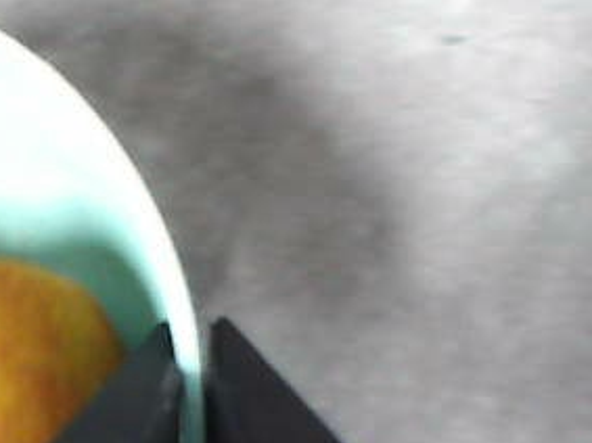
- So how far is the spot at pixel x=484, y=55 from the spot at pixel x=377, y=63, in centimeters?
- 1.8 centimeters
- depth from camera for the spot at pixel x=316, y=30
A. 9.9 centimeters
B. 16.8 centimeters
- B
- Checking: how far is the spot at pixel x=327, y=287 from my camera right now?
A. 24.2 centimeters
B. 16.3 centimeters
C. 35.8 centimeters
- B
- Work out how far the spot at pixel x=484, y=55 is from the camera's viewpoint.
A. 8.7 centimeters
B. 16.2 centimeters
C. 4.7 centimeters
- B
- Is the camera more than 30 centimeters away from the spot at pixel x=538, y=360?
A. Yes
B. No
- B
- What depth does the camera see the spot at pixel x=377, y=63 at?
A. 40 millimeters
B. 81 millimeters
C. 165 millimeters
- C
